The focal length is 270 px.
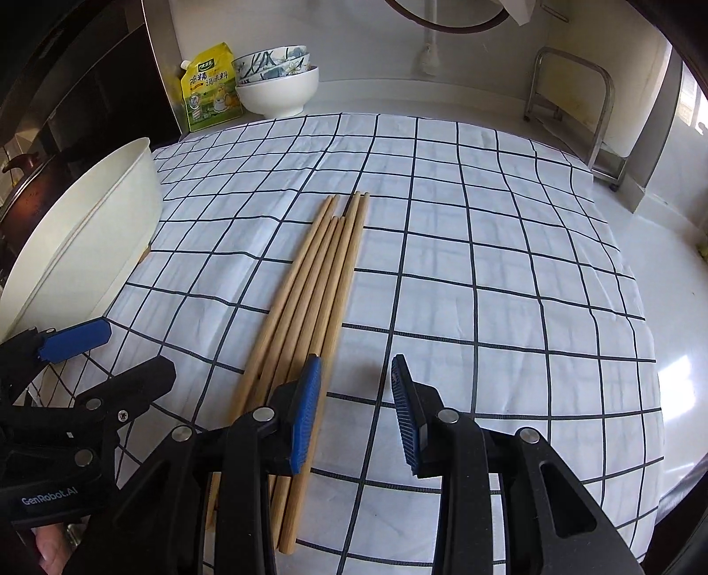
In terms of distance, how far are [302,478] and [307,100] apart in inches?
17.96

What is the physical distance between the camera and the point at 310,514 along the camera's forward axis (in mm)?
94

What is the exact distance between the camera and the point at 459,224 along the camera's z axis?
0.185 m

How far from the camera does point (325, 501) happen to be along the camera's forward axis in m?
0.098

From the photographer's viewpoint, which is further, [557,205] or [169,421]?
[557,205]

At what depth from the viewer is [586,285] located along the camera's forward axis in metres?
0.147

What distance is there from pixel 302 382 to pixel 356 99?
48.0 cm

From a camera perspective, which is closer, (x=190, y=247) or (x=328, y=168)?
(x=190, y=247)

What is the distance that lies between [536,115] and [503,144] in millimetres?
239

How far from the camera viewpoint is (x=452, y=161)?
0.239 meters

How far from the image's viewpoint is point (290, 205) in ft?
0.684

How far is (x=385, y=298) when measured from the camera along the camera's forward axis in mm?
155

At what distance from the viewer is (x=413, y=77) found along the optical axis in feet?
1.133

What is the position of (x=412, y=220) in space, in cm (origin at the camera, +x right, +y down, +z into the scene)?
(4.1, -5.9, 18.9)

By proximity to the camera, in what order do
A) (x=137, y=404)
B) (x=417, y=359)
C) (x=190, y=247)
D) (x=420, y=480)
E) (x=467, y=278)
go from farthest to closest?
(x=190, y=247) → (x=467, y=278) → (x=417, y=359) → (x=420, y=480) → (x=137, y=404)

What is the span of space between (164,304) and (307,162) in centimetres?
18.8

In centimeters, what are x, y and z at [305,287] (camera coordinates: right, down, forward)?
(-2.9, -0.8, 15.8)
